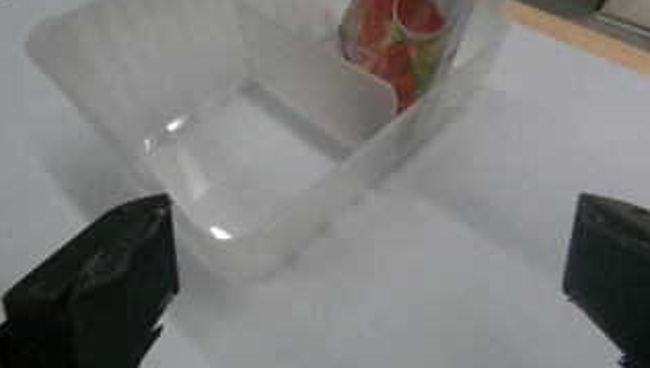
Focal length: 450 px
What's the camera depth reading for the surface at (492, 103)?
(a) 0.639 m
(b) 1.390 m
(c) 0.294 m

c

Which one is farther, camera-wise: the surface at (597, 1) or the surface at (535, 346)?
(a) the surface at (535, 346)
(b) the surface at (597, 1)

b

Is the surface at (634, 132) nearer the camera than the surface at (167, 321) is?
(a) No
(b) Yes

a

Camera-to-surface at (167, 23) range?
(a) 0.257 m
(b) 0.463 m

a

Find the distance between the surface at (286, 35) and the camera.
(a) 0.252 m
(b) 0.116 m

a

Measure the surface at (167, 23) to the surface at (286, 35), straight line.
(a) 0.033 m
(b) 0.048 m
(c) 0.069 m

c

